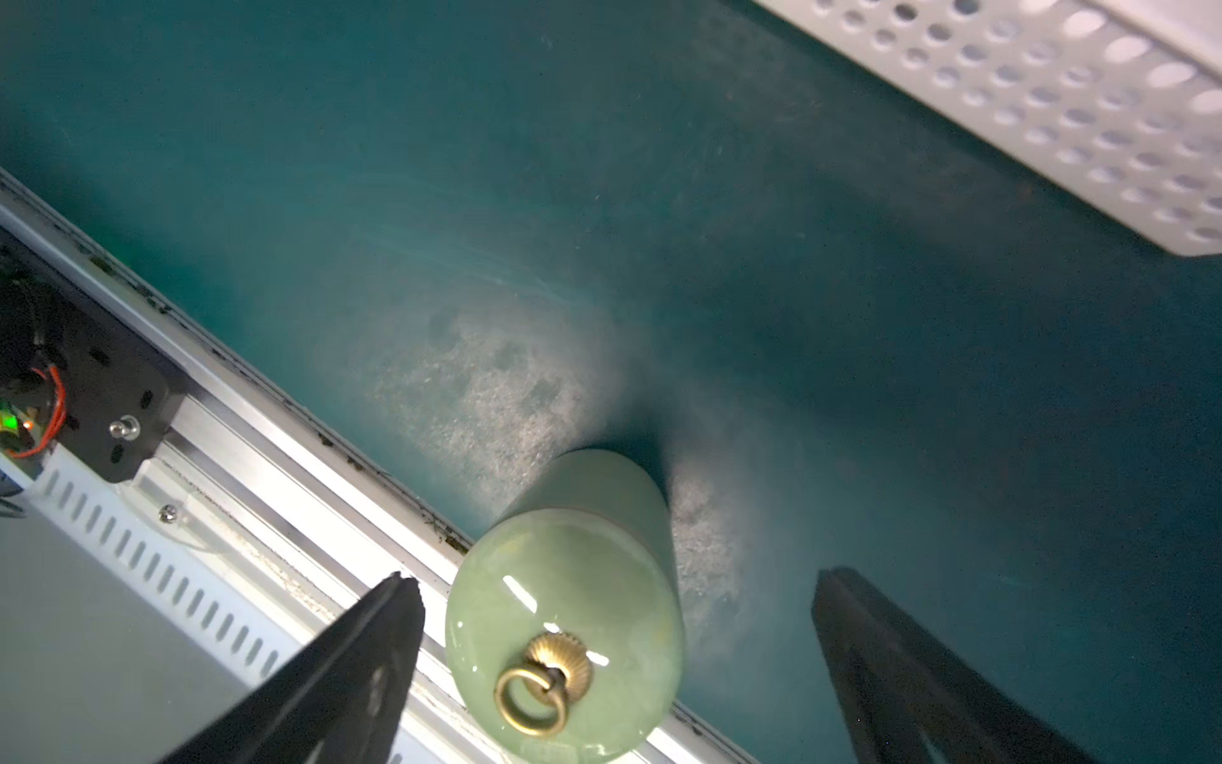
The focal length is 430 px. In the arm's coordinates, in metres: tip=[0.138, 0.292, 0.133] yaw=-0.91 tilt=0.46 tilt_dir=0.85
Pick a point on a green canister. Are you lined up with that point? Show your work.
Green canister: pixel (568, 594)
Spot straight below the gripper: (639, 528)
Offset right in the picture ~ -0.021 m
Offset up in the picture ~ -0.014 m
Picture right, in the arm's axes = (cos(yaw), sin(yaw)) = (cos(-0.91), sin(-0.91)) = (0.614, -0.790)
Picture up, in the arm's axes = (-sin(yaw), cos(yaw)) = (0.790, 0.614)
Move = offset right * picture right + offset up * picture up = -0.021 * (0.614, -0.790) + (-0.014) * (0.790, 0.614) = (-0.024, 0.008) m
Target = tip + move = (0.138, 0.292) + (-0.024, 0.008) = (0.114, 0.300) m
Distance to move = sqrt((-0.024)**2 + 0.008**2) = 0.025 m
Lined up (within 0.02 m)? 0.025 >= 0.02, so no
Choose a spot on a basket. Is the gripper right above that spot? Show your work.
Basket: pixel (1057, 100)
Spot straight below the gripper: (639, 528)
Offset right in the picture ~ 0.159 m
Offset up in the picture ~ 0.145 m
Picture right, in the arm's axes = (cos(yaw), sin(yaw)) = (cos(-0.91), sin(-0.91)) = (0.614, -0.790)
Picture up, in the arm's axes = (-sin(yaw), cos(yaw)) = (0.790, 0.614)
Move = offset right * picture right + offset up * picture up = 0.159 * (0.614, -0.790) + 0.145 * (0.790, 0.614) = (0.212, -0.037) m
Target = tip + move = (0.138, 0.292) + (0.212, -0.037) = (0.350, 0.255) m
Distance to move = sqrt(0.212**2 + (-0.037)**2) = 0.215 m
Lined up (within 0.02 m)? 0.215 >= 0.02, so no
